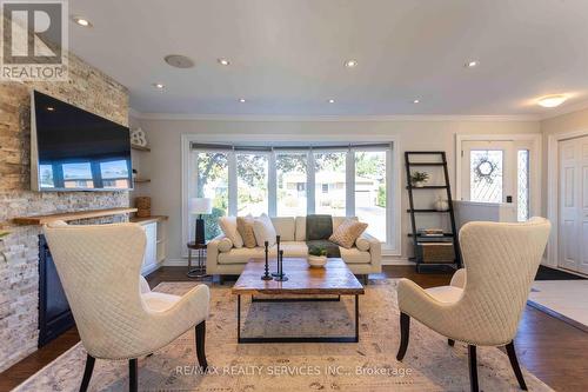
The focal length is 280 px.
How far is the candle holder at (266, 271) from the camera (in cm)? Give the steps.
Endpoints: (266, 241), (266, 280)
Actual span ≈ 36.3 cm
Span in pixels = 280 − 241 = 39 px
Distance = focal length × actual span ÷ span in pixels = 280 × 36.3 ÷ 39 = 260.6 cm
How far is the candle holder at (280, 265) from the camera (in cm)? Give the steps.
Endpoints: (278, 250), (284, 281)
Actual span ≈ 29.2 cm
Span in pixels = √((284 − 278)² + (281 − 250)²) = 32 px
Distance = focal length × actual span ÷ span in pixels = 280 × 29.2 ÷ 32 = 255.5 cm
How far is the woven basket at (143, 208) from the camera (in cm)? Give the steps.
Endpoints: (143, 196), (143, 218)
Actual span ≈ 34.1 cm
Span in pixels = 218 − 196 = 22 px
Distance = focal length × actual span ÷ span in pixels = 280 × 34.1 ÷ 22 = 434.0 cm
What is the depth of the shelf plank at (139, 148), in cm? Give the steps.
Endpoints: (131, 146), (150, 149)
Actual span ≈ 30.4 cm
Span in pixels = √((150 − 131)² + (149 − 146)²) = 19 px
Distance = focal length × actual span ÷ span in pixels = 280 × 30.4 ÷ 19 = 448.0 cm
